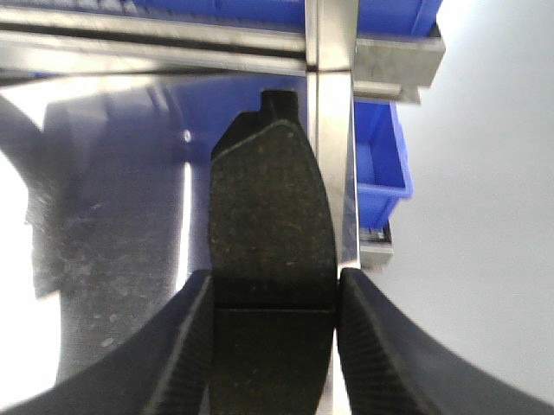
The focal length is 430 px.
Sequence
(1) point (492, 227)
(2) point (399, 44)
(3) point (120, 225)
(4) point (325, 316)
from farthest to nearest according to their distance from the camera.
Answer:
(1) point (492, 227) → (2) point (399, 44) → (3) point (120, 225) → (4) point (325, 316)

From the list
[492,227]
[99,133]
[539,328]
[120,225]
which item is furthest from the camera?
[492,227]

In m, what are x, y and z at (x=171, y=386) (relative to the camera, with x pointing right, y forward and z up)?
(-0.017, 0.069, -0.031)

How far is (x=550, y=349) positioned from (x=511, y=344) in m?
0.105

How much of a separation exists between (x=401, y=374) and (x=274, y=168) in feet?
0.208

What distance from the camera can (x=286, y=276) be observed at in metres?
0.116

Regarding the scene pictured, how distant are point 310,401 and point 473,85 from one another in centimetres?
188.9

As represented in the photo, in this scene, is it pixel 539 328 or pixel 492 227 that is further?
pixel 492 227

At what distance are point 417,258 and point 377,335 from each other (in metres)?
1.293

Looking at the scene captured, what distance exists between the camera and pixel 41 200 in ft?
1.545

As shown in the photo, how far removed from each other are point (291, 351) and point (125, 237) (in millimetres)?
347

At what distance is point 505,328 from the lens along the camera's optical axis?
3.880 ft

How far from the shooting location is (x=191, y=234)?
1.411ft

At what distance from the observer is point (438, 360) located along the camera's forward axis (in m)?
0.073

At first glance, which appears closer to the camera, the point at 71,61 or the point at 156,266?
the point at 156,266

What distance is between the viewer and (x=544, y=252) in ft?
4.311

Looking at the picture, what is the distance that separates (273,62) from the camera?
0.614 m

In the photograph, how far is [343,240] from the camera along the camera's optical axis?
0.416 meters

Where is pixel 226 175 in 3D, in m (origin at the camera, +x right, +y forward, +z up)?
(-0.014, 0.117, 0.005)

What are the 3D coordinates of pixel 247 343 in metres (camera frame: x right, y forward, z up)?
(-0.008, 0.120, -0.042)

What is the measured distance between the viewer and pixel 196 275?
0.388ft

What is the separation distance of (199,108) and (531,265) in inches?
46.84
